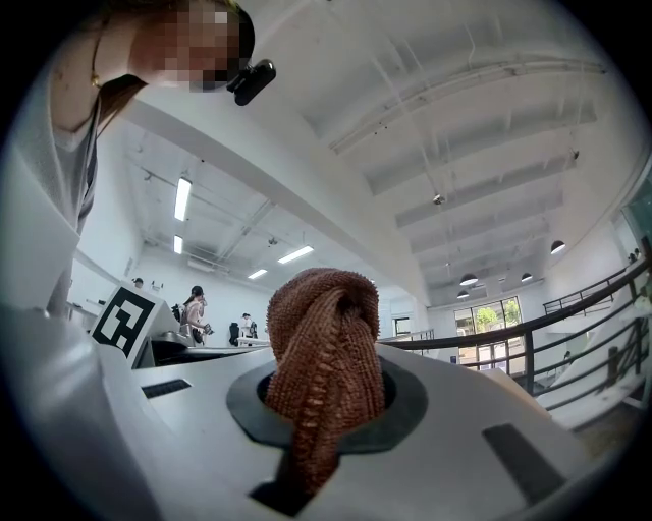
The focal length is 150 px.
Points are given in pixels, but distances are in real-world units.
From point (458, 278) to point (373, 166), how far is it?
273.97 inches

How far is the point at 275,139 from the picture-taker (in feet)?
3.92

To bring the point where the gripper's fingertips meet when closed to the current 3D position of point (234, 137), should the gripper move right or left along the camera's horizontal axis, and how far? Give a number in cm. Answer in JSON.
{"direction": "left", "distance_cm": 72.3}

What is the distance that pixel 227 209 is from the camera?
3.16 meters

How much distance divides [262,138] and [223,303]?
22.544ft

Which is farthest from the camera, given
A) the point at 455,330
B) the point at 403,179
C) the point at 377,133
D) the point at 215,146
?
the point at 455,330

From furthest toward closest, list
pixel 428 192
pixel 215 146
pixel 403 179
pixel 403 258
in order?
pixel 403 258 → pixel 428 192 → pixel 403 179 → pixel 215 146

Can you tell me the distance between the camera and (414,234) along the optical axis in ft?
13.90

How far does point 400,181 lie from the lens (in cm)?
252.4

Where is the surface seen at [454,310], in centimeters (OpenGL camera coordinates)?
(605.3, -229.5, -614.3)

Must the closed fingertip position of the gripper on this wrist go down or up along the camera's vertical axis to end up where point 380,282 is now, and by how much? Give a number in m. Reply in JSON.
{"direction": "down", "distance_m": 0.771}

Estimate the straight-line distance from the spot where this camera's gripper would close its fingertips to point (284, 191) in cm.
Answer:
135.3

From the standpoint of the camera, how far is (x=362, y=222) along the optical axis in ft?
7.16

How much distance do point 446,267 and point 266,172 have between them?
265.13 inches

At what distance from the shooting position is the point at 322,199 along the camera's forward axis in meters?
1.53

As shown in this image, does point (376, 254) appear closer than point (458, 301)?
Yes

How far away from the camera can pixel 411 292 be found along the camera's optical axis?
4.10m

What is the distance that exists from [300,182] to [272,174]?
299 millimetres

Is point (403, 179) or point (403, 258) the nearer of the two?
point (403, 179)

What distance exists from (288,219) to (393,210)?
2.62 meters

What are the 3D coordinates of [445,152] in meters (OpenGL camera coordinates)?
(1.989, 1.929, -1.941)

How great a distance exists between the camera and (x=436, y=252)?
481.5cm

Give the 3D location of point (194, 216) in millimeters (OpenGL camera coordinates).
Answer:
(-3666, 1282, -3267)

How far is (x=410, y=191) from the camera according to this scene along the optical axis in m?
2.92

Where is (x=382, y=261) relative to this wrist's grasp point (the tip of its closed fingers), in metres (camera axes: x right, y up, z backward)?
(0.861, 0.097, -2.344)

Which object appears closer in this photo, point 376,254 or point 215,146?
point 215,146

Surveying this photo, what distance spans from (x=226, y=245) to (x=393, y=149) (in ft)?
17.82
